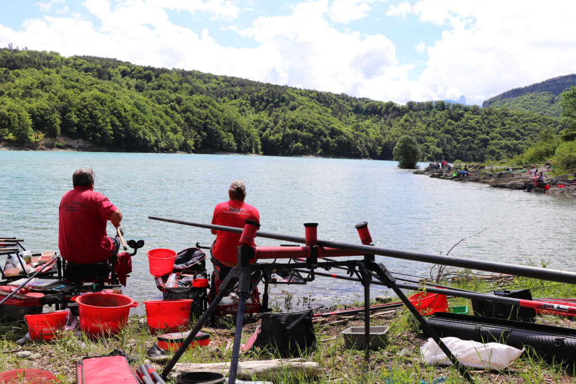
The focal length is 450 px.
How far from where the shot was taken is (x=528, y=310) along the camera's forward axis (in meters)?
5.30

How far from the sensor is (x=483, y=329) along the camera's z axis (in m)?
4.24

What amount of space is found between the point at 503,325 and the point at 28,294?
17.2ft

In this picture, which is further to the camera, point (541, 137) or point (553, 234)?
point (541, 137)

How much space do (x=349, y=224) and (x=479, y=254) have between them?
7.54 meters

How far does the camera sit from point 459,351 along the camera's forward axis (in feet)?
12.9

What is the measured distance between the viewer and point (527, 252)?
47.2 feet

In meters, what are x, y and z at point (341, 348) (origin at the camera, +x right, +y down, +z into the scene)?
(0.55, 1.62, 4.61)

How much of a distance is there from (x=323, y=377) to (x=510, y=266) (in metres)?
1.90

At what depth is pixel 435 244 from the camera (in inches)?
622

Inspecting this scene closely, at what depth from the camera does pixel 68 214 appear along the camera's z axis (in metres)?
5.58

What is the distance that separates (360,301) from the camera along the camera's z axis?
8531 millimetres

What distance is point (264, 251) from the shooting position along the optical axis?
2867 mm

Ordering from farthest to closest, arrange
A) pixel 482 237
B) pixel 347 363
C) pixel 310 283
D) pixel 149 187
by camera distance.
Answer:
pixel 149 187, pixel 482 237, pixel 310 283, pixel 347 363

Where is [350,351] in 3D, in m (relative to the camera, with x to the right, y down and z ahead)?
(0.61, 1.56, 4.36)

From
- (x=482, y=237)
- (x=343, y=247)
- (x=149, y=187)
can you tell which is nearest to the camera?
(x=343, y=247)

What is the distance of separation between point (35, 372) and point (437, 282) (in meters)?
7.31

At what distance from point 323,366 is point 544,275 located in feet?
7.38

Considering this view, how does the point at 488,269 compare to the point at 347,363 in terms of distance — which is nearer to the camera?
the point at 488,269

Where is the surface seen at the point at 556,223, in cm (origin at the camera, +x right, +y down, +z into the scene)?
(1309, 154, 2180)

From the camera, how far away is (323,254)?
3.04 meters

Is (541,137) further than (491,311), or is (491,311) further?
(541,137)

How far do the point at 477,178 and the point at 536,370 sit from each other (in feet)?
188
